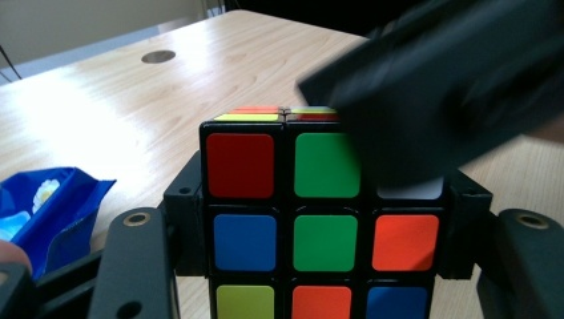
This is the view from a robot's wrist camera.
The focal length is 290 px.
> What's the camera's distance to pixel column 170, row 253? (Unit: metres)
0.071 m
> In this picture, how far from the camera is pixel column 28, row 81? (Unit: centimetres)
37.8 cm
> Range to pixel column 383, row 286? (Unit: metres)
0.075 m
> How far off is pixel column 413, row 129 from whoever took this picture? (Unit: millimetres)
52 mm
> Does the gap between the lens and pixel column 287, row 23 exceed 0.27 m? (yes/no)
yes
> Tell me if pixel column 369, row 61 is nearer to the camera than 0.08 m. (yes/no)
no
